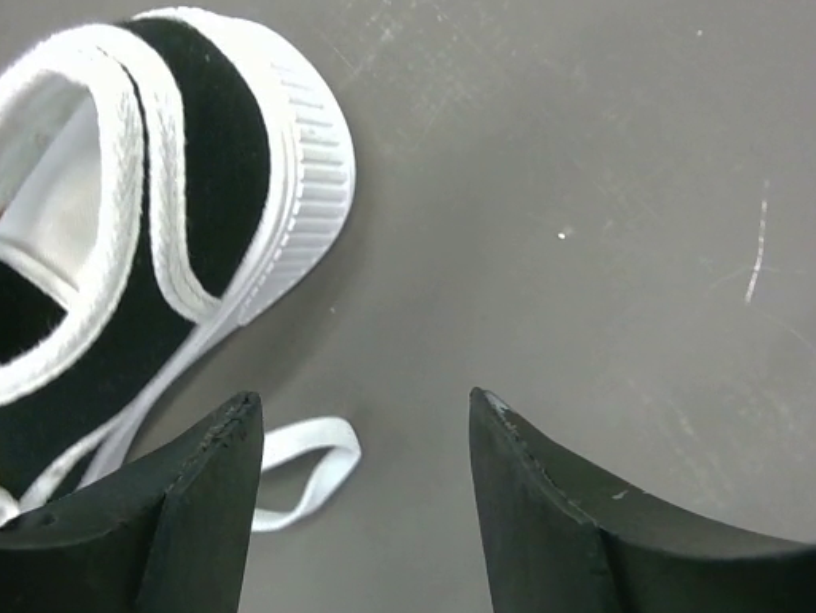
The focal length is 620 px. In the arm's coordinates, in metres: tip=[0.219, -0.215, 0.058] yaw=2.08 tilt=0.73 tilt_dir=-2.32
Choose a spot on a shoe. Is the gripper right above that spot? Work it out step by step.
Shoe: at (148, 177)
Where the gripper would land: (407, 363)
Error right in the picture ≈ -0.031 m
Error up in the picture ≈ 0.053 m
Picture right, in the arm's axes = (cos(yaw), sin(yaw)) = (cos(2.08), sin(2.08)) = (-0.487, 0.873)
Picture up, in the arm's axes = (-sin(yaw), cos(yaw)) = (-0.873, -0.487)
Move = error right × picture right + error up × picture up = -0.031 × (-0.487, 0.873) + 0.053 × (-0.873, -0.487) = (-0.031, -0.053) m
Goal = tip + move = (0.219, -0.215) + (-0.031, -0.053) = (0.188, -0.268) m
Distance to move = √((-0.031)² + (-0.053)²) = 0.061 m
Lined up (within 0.02 m)? 0.061 ≥ 0.02, so no
